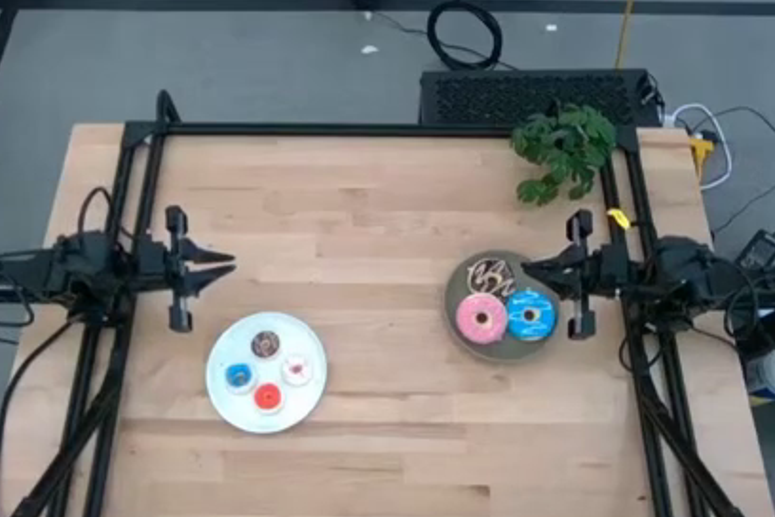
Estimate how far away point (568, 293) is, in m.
0.85
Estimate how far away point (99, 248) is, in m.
0.79
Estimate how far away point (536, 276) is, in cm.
87.2
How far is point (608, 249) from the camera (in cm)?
80.6
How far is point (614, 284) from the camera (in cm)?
79.0
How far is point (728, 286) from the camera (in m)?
0.85
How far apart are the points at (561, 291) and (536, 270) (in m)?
0.06
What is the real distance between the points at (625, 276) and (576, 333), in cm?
10.9
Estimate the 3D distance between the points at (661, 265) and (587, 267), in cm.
11.3
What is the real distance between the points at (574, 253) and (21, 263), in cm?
79.0
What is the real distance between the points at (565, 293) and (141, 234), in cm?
59.7
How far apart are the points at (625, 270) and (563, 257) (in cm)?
8.7
